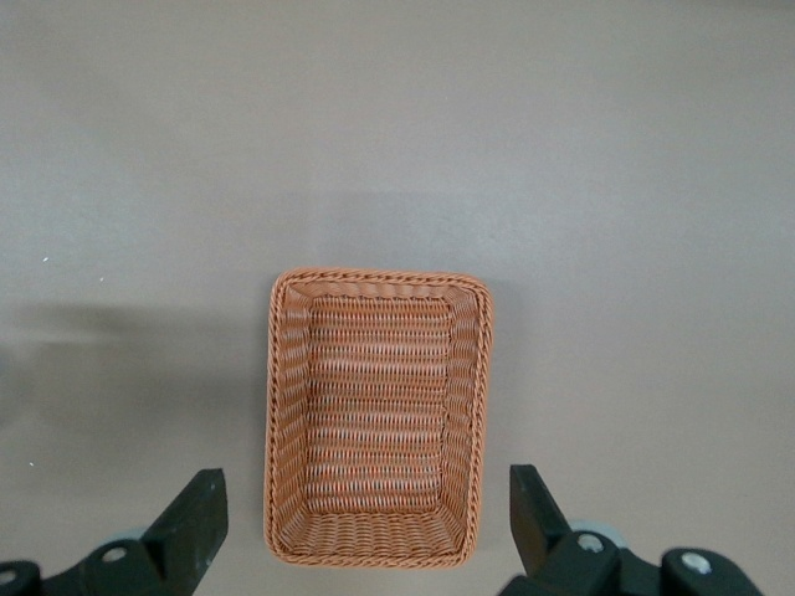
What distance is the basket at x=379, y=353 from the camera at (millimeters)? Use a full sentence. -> The estimated depth of the basket at x=379, y=353 from the camera is 590 mm.
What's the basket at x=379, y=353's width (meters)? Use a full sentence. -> Edge to edge, the basket at x=379, y=353 spans 0.24 m.
